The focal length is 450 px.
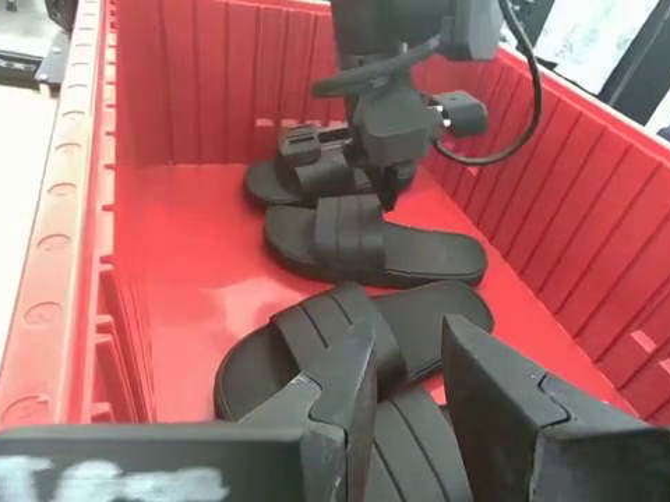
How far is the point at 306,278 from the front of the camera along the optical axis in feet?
1.50

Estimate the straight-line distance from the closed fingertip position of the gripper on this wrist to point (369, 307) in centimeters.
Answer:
23.5

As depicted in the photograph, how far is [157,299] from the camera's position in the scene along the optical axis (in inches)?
15.77

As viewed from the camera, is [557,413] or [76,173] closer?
[557,413]

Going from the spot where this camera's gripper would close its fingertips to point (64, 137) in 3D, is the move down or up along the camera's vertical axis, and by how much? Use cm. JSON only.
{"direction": "up", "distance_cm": 7.0}

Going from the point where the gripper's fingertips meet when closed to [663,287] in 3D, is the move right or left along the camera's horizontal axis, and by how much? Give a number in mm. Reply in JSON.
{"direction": "right", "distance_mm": 249}

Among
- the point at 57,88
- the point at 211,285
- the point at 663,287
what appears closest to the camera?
the point at 663,287

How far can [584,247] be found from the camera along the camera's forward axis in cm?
41.8

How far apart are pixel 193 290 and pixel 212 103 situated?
0.780ft

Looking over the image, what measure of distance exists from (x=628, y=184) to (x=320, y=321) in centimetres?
28.7

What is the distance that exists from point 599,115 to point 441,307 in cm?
22.8

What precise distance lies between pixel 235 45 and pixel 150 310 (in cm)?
29.7

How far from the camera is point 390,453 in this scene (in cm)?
26.4

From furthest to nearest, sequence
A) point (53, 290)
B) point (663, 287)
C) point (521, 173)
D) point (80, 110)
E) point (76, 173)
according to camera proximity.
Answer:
point (521, 173) → point (663, 287) → point (80, 110) → point (76, 173) → point (53, 290)

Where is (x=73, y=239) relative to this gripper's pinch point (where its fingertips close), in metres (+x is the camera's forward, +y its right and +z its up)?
(0.052, -0.107, 0.023)

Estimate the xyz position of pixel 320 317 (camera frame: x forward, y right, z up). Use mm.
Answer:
(345, -10, -50)

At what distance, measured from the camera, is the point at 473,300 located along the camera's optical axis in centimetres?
42.9

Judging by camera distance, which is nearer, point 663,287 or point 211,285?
point 663,287

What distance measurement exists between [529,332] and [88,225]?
0.40 m

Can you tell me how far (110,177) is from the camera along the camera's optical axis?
8.20 inches

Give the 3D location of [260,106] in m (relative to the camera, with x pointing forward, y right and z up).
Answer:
(0.556, -0.089, 0.174)

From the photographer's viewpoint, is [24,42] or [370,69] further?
[24,42]

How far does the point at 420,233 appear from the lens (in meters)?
0.50

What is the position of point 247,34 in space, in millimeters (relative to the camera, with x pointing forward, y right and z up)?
(497, -93, 234)

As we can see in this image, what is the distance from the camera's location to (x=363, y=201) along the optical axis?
468 mm

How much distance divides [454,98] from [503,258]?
8.19 inches

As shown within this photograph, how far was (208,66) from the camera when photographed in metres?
0.51
